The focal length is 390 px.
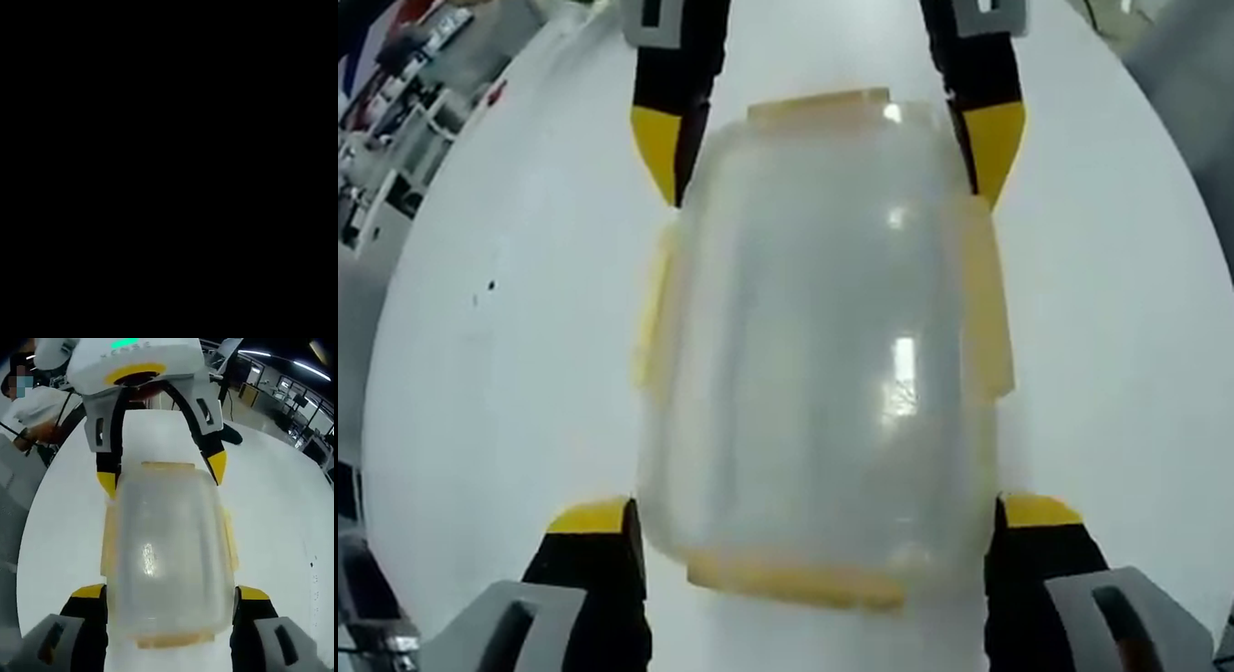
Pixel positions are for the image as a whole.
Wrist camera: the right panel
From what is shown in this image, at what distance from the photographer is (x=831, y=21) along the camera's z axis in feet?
0.898

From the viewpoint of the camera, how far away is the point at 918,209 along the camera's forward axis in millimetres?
149

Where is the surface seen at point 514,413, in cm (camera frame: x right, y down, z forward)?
(-20.4, 5.9, 23.4)

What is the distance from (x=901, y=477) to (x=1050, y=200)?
17.3 cm

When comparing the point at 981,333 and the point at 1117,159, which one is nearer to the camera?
the point at 981,333

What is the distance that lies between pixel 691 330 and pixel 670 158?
0.072 meters

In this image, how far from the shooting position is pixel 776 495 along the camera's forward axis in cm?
12.7

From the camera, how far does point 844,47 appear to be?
254mm

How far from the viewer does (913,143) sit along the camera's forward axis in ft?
0.523

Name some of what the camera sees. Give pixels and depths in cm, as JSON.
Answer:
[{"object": "white table", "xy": [512, 338], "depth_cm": 25.6}]

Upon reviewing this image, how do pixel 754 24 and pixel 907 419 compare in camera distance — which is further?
pixel 754 24

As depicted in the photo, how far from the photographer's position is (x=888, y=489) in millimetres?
117

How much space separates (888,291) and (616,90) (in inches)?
15.36

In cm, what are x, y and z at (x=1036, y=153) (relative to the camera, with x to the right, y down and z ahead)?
(15.0, -11.0, 18.0)

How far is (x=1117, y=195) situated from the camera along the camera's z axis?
0.157 m

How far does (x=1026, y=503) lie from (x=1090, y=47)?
1.271 feet

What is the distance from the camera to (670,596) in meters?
0.166

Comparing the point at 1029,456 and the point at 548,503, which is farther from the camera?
the point at 548,503
